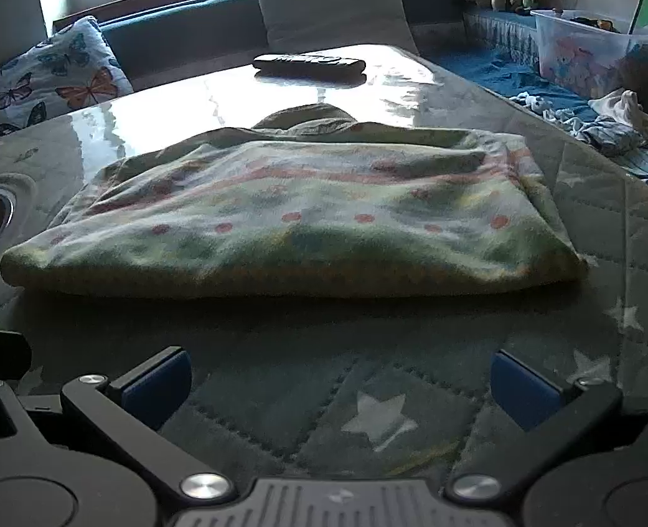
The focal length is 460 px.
the point at 462,37 depth value: 188 cm
greater camera distance (the point at 398,60, the point at 18,249): the point at 398,60
the point at 624,301 depth: 19 cm
camera depth of the point at 35,38: 161 cm
